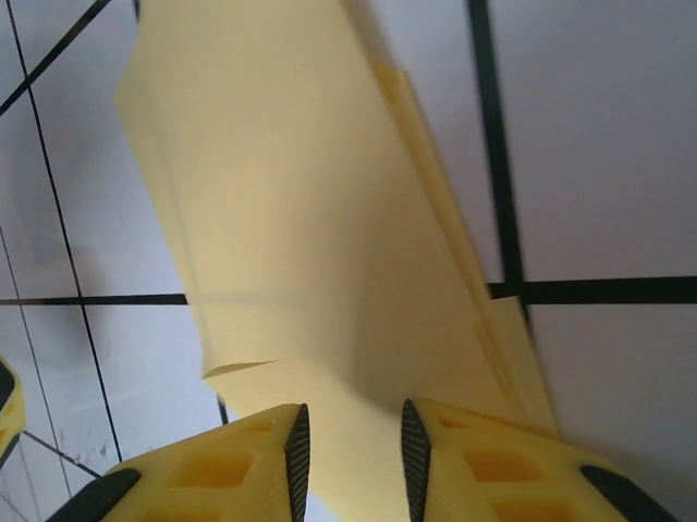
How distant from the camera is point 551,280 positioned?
71 mm

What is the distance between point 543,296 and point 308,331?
58mm

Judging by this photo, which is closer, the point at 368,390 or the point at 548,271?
the point at 548,271

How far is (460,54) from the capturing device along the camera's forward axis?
73mm

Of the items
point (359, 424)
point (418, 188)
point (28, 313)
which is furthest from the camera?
point (28, 313)

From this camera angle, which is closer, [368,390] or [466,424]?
[466,424]

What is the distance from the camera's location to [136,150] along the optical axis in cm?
14.3

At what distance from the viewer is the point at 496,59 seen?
0.228 ft

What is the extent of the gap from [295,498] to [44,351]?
243mm

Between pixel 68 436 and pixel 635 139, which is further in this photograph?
pixel 68 436

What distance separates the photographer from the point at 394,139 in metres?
0.084

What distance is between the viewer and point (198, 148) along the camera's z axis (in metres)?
0.122

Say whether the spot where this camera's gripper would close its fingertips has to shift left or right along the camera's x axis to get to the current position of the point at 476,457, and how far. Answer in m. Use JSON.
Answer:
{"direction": "right", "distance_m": 0.019}

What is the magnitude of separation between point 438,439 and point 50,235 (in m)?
0.215

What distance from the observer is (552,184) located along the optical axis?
68 mm

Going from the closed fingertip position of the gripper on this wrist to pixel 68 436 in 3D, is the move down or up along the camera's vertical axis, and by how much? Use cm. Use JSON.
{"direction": "down", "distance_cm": 6.9}

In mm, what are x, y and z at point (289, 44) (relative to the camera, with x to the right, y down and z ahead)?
(-13, -49, 95)

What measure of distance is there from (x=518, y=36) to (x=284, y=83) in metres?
0.052

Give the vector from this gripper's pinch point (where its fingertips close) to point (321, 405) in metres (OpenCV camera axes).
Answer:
(-0.009, 0.002, 0.019)

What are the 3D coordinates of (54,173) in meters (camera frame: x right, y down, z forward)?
(-0.131, -0.041, 0.190)

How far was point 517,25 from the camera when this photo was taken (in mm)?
67

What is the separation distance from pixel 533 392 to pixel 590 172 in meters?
0.039

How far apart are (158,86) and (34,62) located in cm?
9.8

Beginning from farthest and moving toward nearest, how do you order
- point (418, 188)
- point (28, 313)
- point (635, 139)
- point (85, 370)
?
1. point (28, 313)
2. point (85, 370)
3. point (418, 188)
4. point (635, 139)

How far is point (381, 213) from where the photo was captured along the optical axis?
8.9 cm

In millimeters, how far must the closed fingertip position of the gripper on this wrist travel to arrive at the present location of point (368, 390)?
10

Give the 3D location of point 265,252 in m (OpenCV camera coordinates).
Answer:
(-0.022, -0.003, 0.113)
